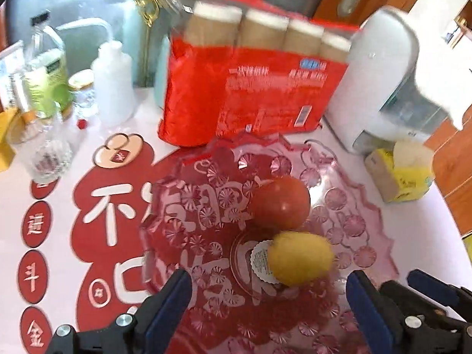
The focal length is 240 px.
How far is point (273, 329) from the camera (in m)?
0.234
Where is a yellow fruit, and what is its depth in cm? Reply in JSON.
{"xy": [300, 258], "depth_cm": 21.7}
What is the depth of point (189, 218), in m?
0.230
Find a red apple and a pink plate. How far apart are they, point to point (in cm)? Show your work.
Red apple: at (282, 202), depth ~ 23.7 cm
Pink plate: at (358, 197), depth ~ 29.1 cm
Offset in the image plane ~ 10.4 cm
Depth offset = 29.1 - 23.7 = 5.4 cm
Distance = sqrt(offset in the image plane**2 + depth offset**2) = sqrt(10.4**2 + 5.4**2) = 11.7 cm
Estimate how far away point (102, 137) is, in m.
0.273
